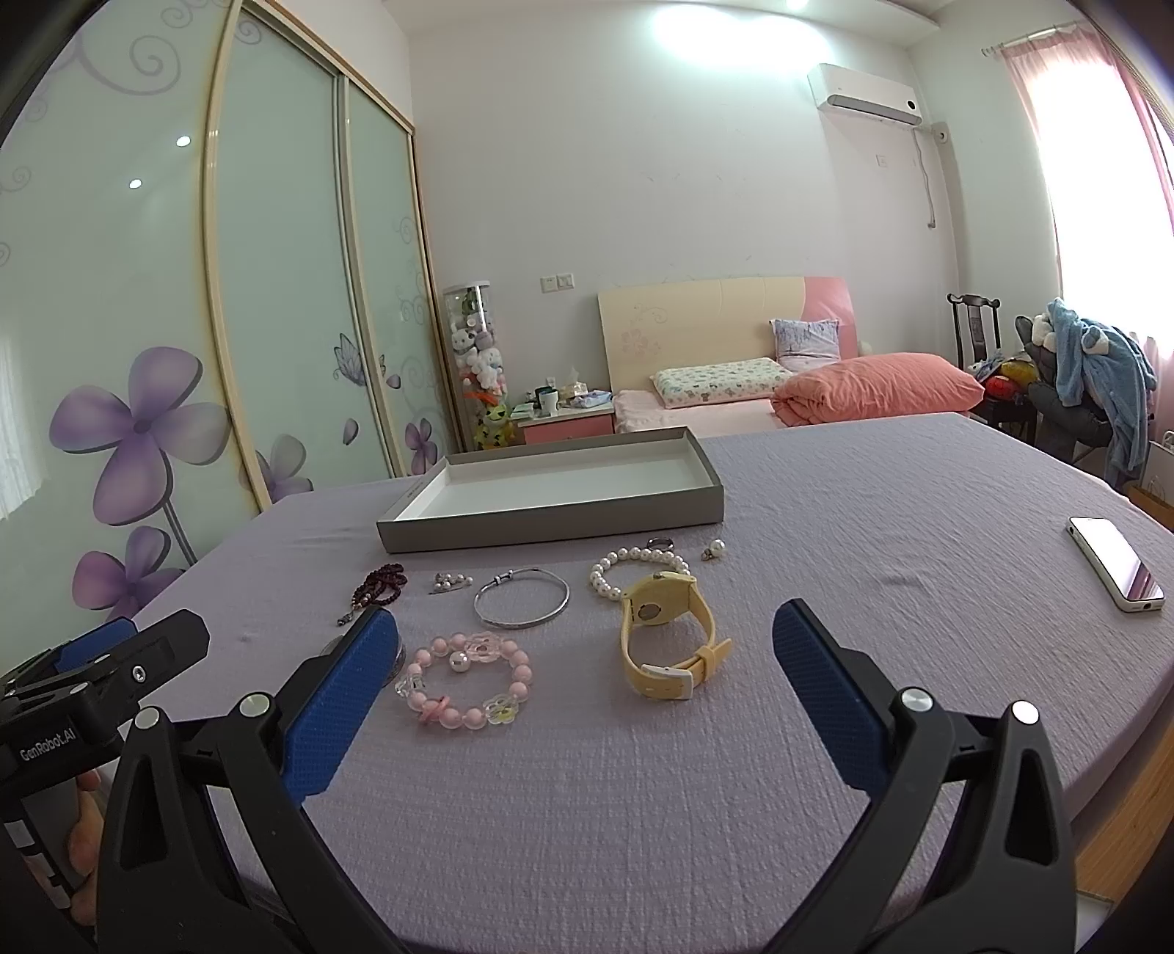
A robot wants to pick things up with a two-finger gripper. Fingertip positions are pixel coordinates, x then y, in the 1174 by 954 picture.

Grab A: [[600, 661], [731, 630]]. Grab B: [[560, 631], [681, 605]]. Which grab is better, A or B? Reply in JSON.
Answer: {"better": "A", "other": "finger_hits_object"}

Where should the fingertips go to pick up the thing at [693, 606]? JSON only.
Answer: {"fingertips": [[605, 652], [746, 641]]}

